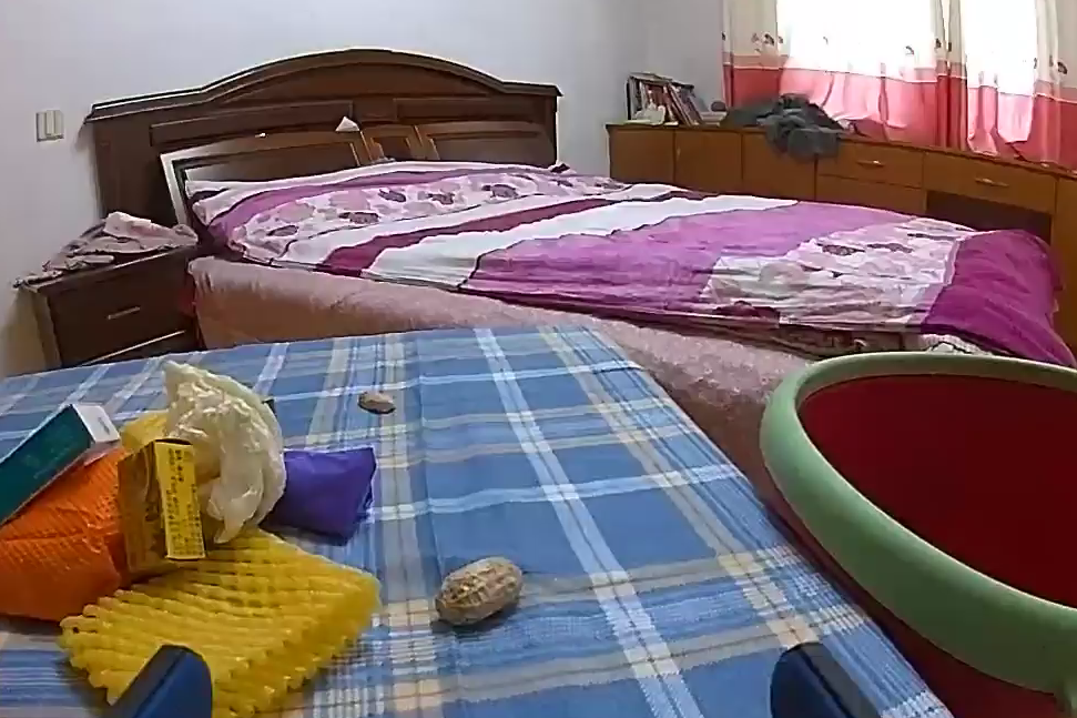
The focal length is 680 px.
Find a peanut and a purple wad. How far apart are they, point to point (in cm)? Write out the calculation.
Peanut: at (478, 590), depth ≈ 20.2 cm
Purple wad: at (326, 491), depth ≈ 25.5 cm
Offset in the image plane ≈ 6.5 cm
Depth offset = 25.5 - 20.2 = 5.3 cm
Total distance = sqrt(offset in the image plane^2 + depth offset^2) = sqrt(6.5^2 + 5.3^2) = 8.4 cm
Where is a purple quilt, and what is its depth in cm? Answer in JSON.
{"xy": [653, 252], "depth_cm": 92.5}
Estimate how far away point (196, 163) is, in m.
1.839
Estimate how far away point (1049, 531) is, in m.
0.304
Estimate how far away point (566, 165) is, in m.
2.952
